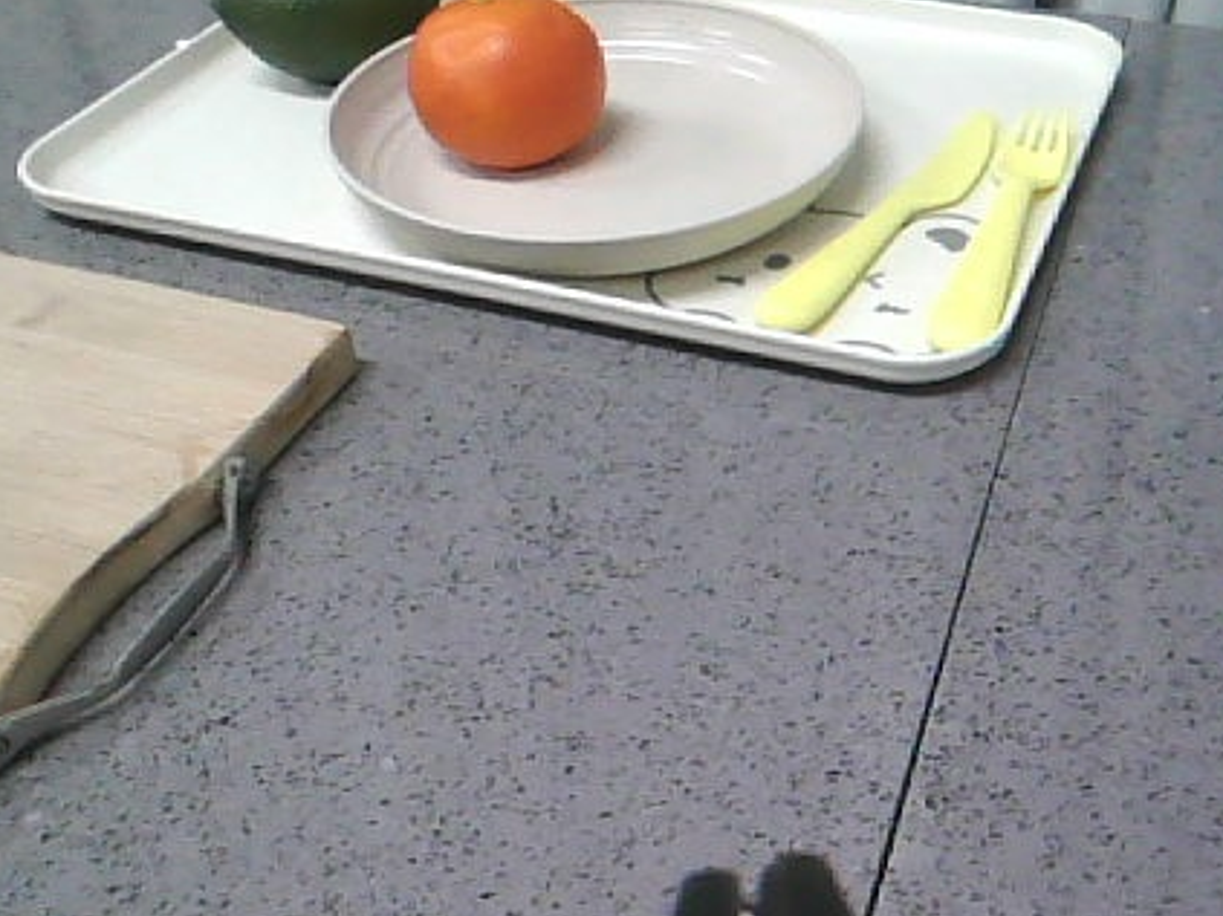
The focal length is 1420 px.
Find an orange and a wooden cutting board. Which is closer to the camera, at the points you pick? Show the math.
Orange: pixel (507, 67), depth ~ 50.3 cm
Wooden cutting board: pixel (39, 420), depth ~ 41.7 cm
Depths: 41.7 < 50.3
Closer: wooden cutting board
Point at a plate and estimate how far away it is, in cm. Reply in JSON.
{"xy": [732, 122], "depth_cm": 57.3}
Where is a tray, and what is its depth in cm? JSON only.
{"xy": [154, 160], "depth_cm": 55.8}
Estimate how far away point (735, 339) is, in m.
0.451
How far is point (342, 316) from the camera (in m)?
0.485
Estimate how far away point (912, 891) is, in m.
0.314
